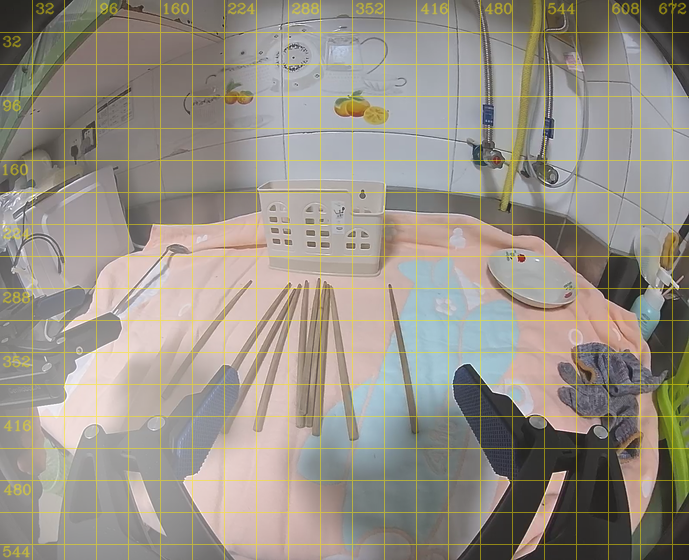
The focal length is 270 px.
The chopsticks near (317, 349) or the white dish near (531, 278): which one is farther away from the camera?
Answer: white dish
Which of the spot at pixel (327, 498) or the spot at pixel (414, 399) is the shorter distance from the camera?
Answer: spot at pixel (327, 498)
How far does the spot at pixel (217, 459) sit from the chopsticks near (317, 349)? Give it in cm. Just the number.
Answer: 16.4
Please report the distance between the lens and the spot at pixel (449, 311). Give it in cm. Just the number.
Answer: 35.7
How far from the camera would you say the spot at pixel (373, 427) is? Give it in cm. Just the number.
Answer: 22.3
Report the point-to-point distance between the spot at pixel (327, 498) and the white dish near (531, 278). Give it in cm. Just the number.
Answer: 47.9
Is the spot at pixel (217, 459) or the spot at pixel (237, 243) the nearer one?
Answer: spot at pixel (217, 459)
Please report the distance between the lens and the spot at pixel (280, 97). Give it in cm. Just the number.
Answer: 39.3
